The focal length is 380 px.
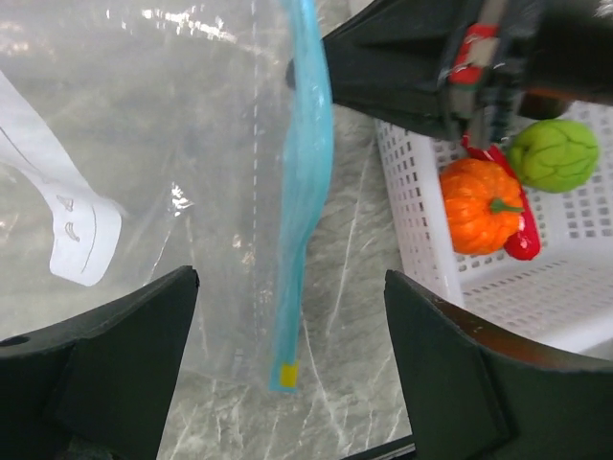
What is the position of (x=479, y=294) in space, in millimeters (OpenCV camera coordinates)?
(153, 55, 327)

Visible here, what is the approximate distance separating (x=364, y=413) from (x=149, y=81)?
31.5 cm

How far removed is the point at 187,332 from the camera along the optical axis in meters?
0.138

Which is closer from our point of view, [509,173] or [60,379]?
[60,379]

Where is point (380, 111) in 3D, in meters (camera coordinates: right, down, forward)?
(0.035, -0.055, 0.171)

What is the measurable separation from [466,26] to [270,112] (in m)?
0.200

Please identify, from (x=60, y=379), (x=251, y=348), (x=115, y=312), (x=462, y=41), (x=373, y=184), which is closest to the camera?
(x=60, y=379)

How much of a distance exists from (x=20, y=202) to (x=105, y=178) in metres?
0.054

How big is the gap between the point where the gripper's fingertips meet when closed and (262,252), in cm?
14.9

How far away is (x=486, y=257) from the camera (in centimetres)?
36.0

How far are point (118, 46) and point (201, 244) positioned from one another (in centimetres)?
15.6

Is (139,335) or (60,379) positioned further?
(139,335)

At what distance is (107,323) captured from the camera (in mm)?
88

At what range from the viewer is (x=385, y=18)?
158 mm

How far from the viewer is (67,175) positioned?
0.834 ft

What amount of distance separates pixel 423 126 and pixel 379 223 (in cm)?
16.8

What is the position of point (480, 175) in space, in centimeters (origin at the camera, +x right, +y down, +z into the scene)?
(14.0, -4.5, 29.7)

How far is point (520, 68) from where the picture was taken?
120 millimetres

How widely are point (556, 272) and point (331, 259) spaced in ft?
0.715

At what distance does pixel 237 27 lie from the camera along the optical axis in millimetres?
298

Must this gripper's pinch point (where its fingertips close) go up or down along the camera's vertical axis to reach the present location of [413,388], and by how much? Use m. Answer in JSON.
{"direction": "down", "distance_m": 0.028}

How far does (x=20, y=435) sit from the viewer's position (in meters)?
0.062

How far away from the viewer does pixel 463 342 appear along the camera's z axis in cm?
7.9

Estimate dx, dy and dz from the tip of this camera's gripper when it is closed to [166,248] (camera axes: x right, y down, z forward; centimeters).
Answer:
(-9.5, -0.6, 12.3)

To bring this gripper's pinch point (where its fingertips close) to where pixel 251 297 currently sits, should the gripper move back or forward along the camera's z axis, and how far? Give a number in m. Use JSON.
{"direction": "forward", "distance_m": 0.142}

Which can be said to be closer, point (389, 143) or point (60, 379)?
point (60, 379)

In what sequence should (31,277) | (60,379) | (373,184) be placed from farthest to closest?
(373,184), (31,277), (60,379)
